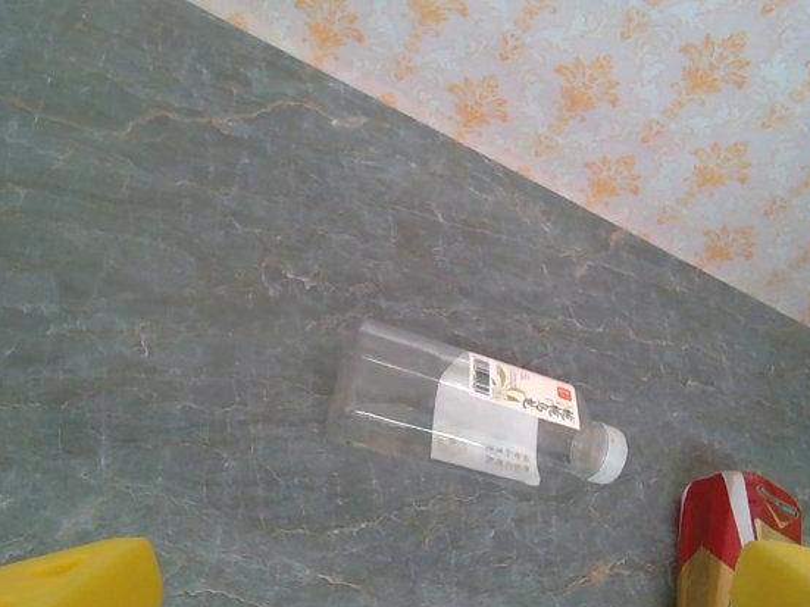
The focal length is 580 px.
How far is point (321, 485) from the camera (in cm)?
33.2
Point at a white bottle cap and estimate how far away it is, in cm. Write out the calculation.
Position in the image: (616, 449)
Edges: (606, 482), (612, 427)
Size in the image = √((612 − 606)² + (482 − 427)²) = 55 px
Physical size ≈ 3.7 cm
Depth = focal length × physical size / size in the image = 580 × 3.7 / 55 = 39.0 cm
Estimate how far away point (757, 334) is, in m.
0.584
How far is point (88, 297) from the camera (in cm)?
32.8
